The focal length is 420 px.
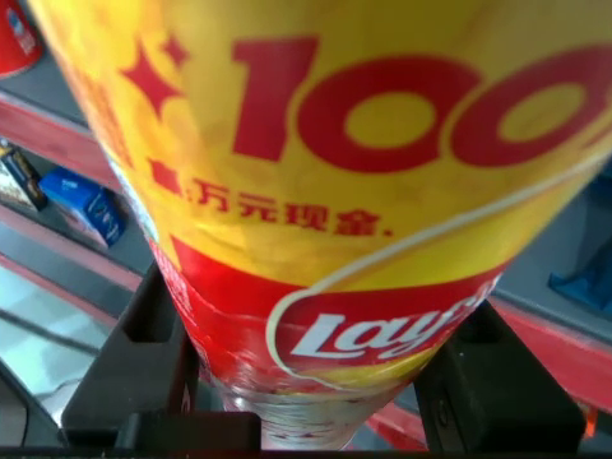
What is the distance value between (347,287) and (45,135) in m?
0.404

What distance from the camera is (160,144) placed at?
42 mm

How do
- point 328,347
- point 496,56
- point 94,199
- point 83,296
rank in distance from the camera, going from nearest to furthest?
point 496,56
point 328,347
point 94,199
point 83,296

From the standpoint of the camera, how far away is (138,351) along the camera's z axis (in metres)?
0.079

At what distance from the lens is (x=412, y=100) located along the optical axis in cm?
3.7

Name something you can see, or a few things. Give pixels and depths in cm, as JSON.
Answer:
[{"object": "held can", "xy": [375, 191], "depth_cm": 4.4}]

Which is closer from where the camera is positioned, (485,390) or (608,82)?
(608,82)

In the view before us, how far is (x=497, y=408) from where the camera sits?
0.245 feet

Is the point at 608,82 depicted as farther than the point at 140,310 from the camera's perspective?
No

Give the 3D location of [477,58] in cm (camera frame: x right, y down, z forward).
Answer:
(1.4, -1.4, 3.5)

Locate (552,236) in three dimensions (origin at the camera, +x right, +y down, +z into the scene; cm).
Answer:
(15.8, 0.4, 28.2)

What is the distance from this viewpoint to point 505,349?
0.281 feet

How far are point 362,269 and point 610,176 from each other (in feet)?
1.040

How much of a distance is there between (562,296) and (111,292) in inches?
42.64

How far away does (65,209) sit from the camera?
663 mm

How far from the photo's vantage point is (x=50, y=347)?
113.5 cm

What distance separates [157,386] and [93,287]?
1.178 m

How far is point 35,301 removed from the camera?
1184 mm
